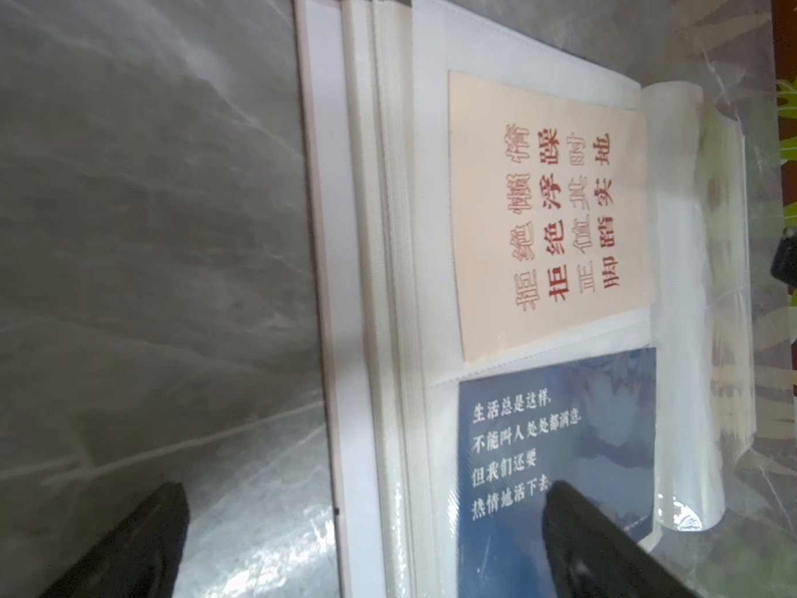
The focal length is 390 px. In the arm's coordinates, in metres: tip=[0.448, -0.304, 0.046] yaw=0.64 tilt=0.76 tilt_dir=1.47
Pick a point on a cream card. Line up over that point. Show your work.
Cream card: pixel (547, 157)
Going straight down, the gripper lands at: (316, 472)
Gap right in the image ~ 0.094 m
Gap up in the image ~ 0.105 m
Image right, in the arm's axes = (cos(yaw), sin(yaw)) = (cos(0.64), sin(0.64)) = (0.802, 0.597)
Image up, in the arm's axes = (-sin(yaw), cos(yaw)) = (-0.597, 0.802)
Move = gap right * image right + gap up * image up = 0.094 * (0.802, 0.597) + 0.105 * (-0.597, 0.802) = (0.013, 0.140) m
Goal = tip + move = (0.448, -0.304) + (0.013, 0.140) = (0.461, -0.164) m
Length of the move = sqrt(0.013**2 + 0.140**2) = 0.141 m
Already lined up (within 0.02 m)? 0.141 >= 0.02, so no
